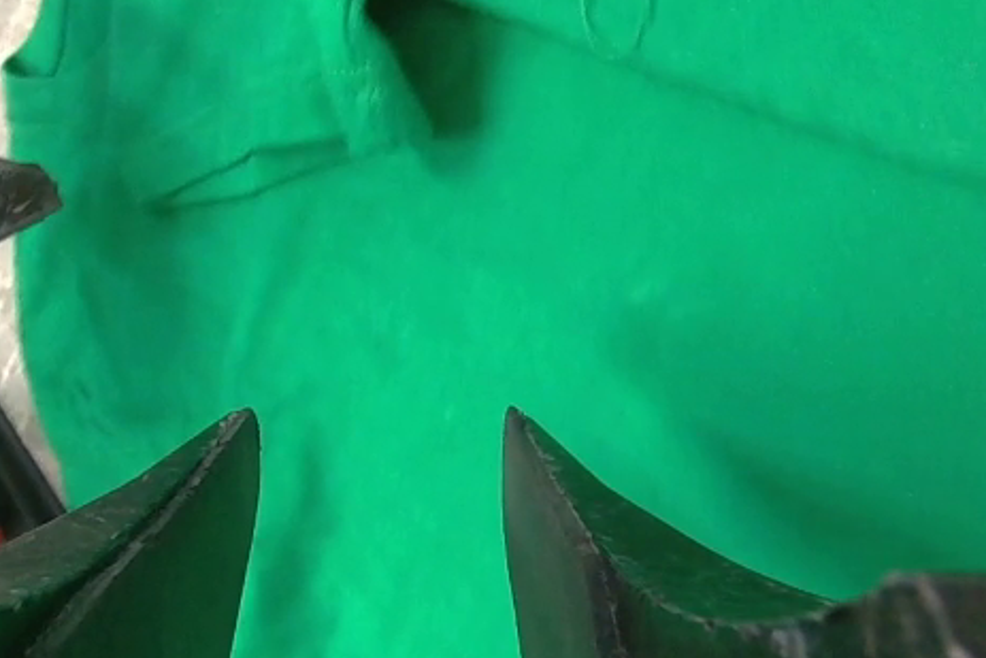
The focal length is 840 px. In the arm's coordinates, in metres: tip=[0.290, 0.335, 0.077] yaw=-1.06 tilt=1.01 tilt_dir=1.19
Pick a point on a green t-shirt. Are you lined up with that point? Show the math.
Green t-shirt: pixel (676, 158)
Going straight down, the gripper lands at: (571, 382)
Error right in the picture ≈ 0.024 m
Error up in the picture ≈ 0.049 m
Picture right, in the arm's axes = (cos(yaw), sin(yaw)) = (cos(-1.06), sin(-1.06)) = (0.489, -0.872)
Picture up, in the arm's axes = (-sin(yaw), cos(yaw)) = (0.872, 0.489)
Move = error right * picture right + error up * picture up = 0.024 * (0.489, -0.872) + 0.049 * (0.872, 0.489) = (0.054, 0.003) m
Target = tip + move = (0.290, 0.335) + (0.054, 0.003) = (0.344, 0.338) m
Length of the move = sqrt(0.054^2 + 0.003^2) = 0.054 m
Lined up (within 0.02 m)? 0.054 >= 0.02, so no
